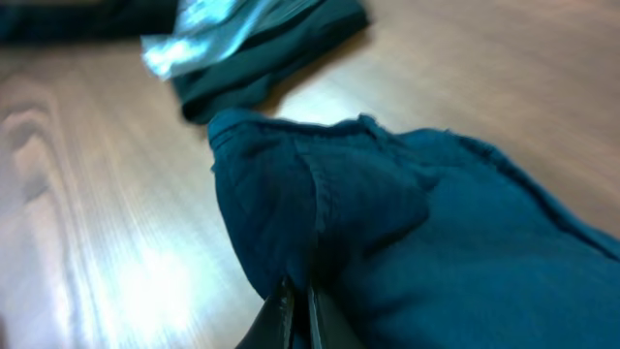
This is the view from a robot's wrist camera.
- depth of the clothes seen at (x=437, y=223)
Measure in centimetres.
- It's 25.0 centimetres away.
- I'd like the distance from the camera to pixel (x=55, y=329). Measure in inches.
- It's about 13.4 inches away.
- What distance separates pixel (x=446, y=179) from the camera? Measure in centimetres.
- Depth: 26.9 centimetres.
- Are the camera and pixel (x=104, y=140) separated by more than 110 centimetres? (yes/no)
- no
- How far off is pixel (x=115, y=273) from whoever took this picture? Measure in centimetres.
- I'd say 34.6 centimetres.
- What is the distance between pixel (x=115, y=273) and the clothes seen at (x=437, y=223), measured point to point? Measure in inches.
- Just about 13.3 inches.
